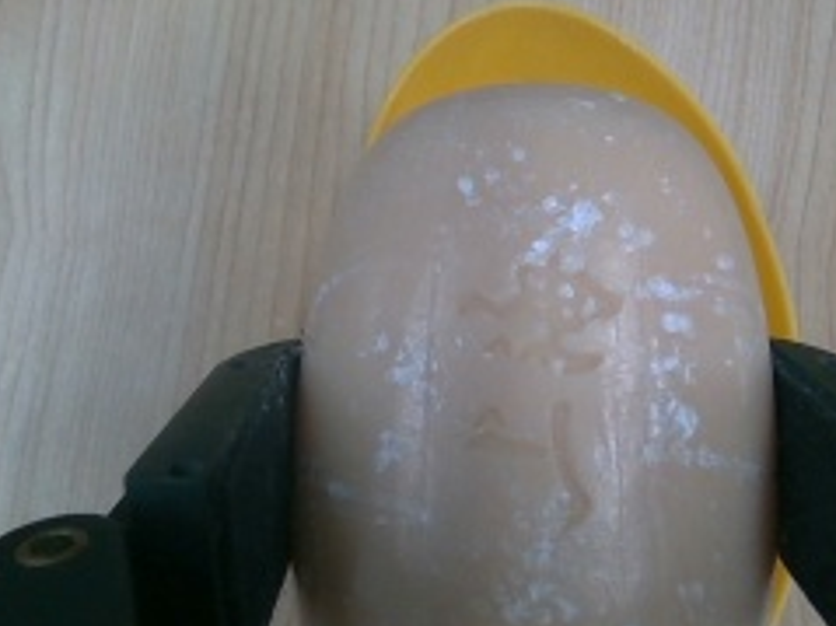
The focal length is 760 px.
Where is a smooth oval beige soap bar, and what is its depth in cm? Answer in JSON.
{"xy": [533, 508], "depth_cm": 6.8}
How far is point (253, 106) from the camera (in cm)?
19.1
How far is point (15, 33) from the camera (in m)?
0.19
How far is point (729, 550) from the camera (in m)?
0.07
